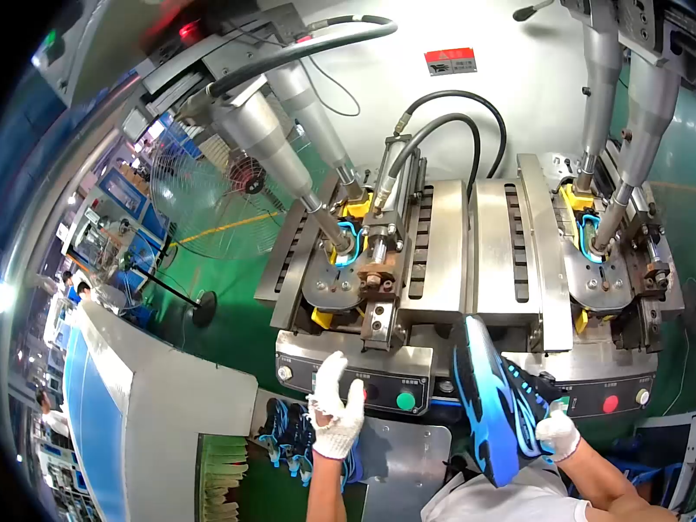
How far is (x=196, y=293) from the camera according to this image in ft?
8.23

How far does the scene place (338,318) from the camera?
2.147ft

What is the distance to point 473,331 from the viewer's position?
0.27 m

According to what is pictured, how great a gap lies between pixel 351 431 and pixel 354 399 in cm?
5.4

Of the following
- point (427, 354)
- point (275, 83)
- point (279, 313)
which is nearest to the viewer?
point (275, 83)

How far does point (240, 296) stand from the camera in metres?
2.32

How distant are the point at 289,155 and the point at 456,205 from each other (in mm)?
396

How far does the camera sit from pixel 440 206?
601 mm

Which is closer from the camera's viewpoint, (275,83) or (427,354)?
(275,83)

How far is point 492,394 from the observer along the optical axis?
0.23 meters

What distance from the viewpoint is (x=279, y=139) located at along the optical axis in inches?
15.05

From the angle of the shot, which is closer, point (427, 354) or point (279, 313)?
point (427, 354)

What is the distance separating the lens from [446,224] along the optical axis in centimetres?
56.8

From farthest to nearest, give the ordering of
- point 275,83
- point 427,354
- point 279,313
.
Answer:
1. point 279,313
2. point 427,354
3. point 275,83

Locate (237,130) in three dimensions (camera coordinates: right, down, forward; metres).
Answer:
(-0.168, -0.192, 0.337)

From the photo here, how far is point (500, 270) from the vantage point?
464mm

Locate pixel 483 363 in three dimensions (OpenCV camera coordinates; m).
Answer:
(0.141, 0.109, 0.243)

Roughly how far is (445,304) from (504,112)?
1.854 feet

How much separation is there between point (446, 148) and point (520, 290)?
0.50 metres

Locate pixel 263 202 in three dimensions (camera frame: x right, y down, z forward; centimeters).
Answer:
(-34.6, -23.5, 103.0)

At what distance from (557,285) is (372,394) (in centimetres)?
45.4

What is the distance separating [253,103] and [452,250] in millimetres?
462

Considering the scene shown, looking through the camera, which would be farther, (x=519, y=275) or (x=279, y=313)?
(x=279, y=313)
